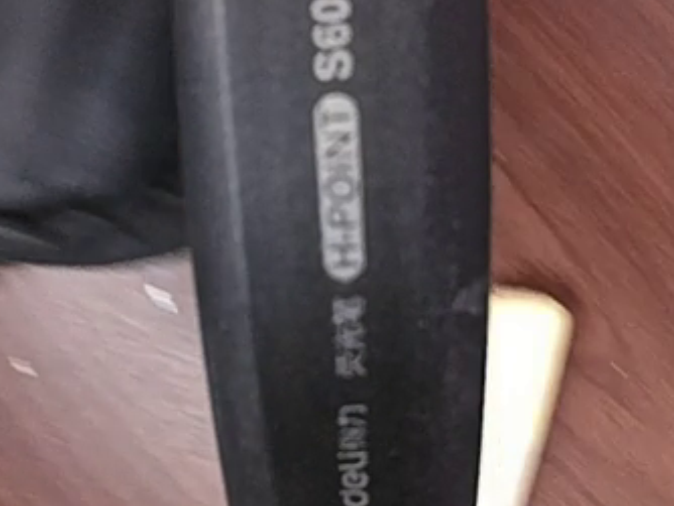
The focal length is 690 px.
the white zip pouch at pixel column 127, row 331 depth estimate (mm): White zip pouch not found.
closer one (the black marker at pixel column 329, row 230, the surface at column 576, row 216): black marker at pixel column 329, row 230
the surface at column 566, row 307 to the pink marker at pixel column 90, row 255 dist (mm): Not found.
